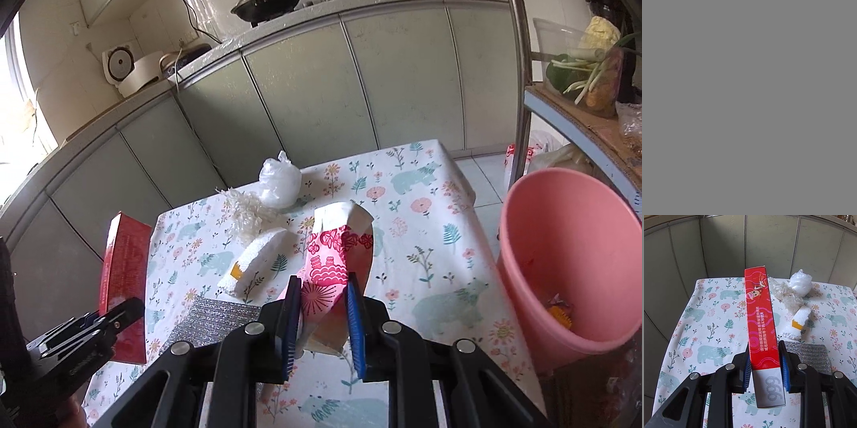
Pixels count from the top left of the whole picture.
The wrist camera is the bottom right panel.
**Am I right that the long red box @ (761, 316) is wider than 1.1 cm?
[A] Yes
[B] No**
A

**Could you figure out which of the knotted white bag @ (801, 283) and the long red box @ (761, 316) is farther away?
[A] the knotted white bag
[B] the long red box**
A

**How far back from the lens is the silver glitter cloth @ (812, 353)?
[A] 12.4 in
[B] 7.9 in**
B

